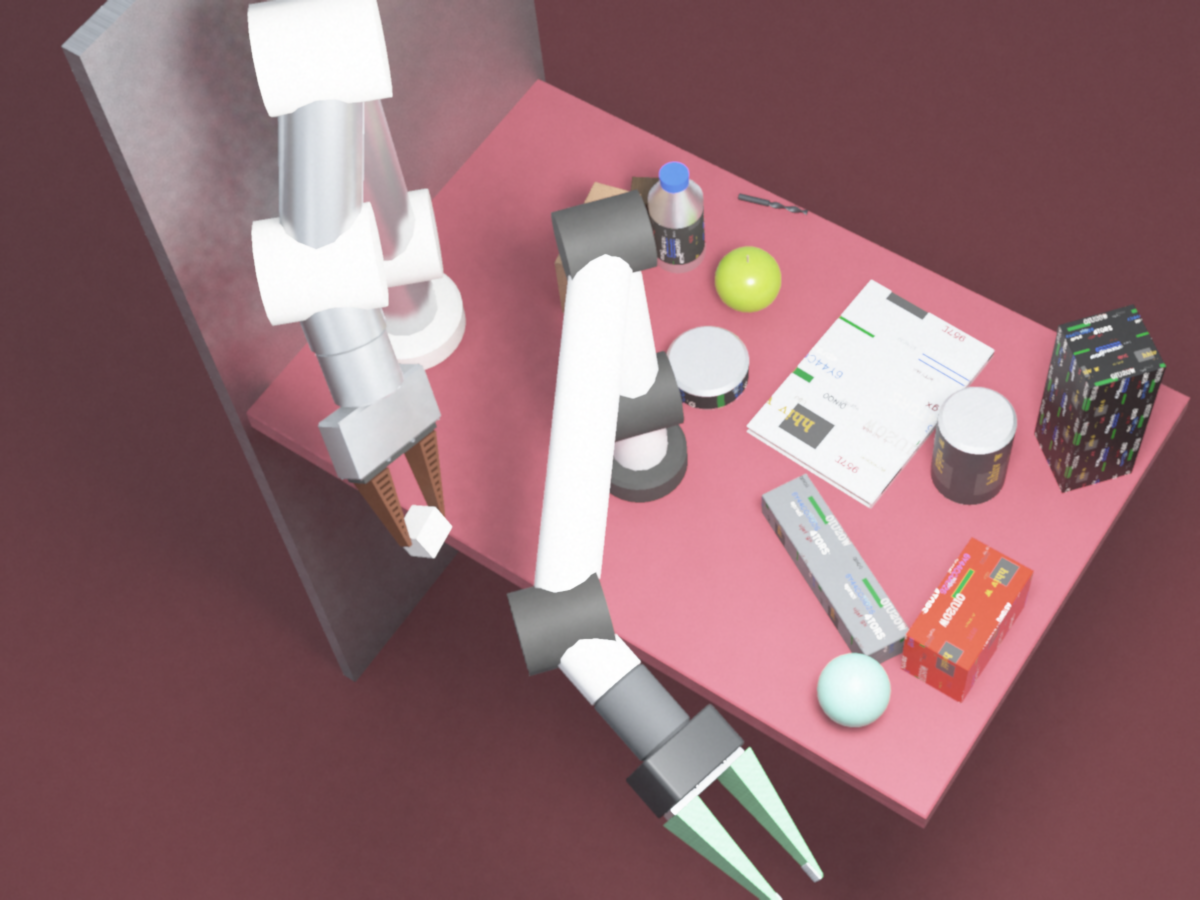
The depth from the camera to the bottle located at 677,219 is 2.04m.
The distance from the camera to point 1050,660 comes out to 2.59m.
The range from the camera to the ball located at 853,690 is 1.79m.
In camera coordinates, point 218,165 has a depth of 1.81m.
